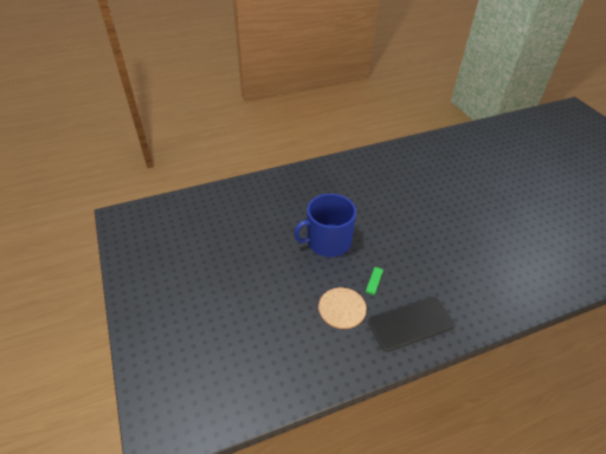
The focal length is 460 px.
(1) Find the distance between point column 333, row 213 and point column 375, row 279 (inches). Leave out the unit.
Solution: 6.9
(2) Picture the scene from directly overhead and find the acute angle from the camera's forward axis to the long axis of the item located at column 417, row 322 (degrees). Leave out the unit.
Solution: 69
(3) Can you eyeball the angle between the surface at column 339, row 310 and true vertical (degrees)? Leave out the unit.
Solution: 90
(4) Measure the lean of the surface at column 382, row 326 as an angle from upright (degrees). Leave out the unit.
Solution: 90
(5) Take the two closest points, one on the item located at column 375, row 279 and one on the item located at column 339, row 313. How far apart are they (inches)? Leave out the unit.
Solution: 0.6
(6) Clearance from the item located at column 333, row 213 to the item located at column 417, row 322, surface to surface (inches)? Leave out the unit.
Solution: 6.3
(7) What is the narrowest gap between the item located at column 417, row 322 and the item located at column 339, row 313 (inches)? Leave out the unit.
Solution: 0.3
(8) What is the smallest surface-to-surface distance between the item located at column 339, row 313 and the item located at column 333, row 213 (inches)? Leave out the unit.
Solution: 3.2
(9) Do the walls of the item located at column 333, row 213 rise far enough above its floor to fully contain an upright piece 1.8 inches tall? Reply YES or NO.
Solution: YES
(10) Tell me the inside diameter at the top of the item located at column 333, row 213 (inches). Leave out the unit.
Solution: 3.6
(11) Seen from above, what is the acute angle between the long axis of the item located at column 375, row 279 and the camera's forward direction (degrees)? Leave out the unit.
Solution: 21
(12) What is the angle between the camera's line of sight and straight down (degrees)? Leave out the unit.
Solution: 44
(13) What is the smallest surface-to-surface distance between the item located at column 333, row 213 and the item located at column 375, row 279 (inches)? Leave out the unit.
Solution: 2.8
